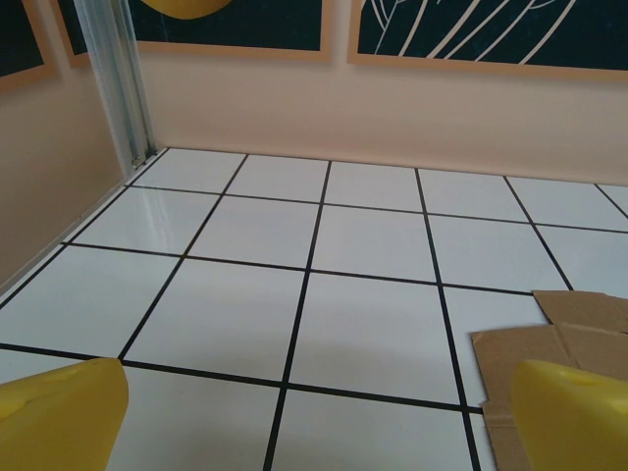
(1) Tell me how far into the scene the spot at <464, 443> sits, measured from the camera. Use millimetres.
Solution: 194
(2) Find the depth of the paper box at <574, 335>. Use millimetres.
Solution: 252
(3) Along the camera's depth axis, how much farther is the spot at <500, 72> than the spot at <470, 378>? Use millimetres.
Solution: 192
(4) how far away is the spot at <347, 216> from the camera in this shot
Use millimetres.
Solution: 362
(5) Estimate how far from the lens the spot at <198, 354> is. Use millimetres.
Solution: 232
